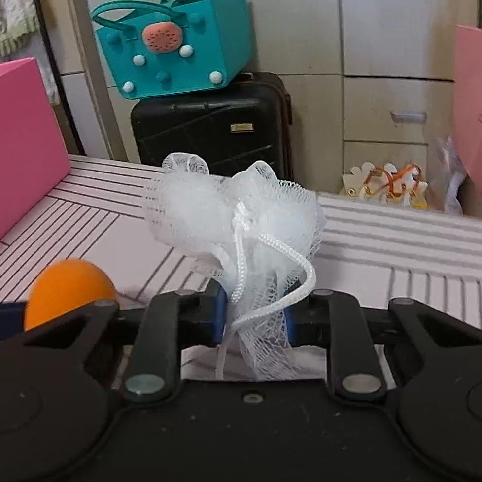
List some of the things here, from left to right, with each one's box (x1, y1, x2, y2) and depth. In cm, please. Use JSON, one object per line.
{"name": "black suitcase", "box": [131, 73, 293, 181], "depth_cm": 78.1}
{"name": "white cabinet", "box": [282, 75, 343, 193], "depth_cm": 101.9}
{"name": "white cabinet", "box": [344, 78, 453, 144], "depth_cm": 89.9}
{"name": "white cabinet", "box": [344, 141, 428, 178], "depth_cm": 100.7}
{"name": "clear plastic bag", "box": [429, 136, 467, 215], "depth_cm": 80.7}

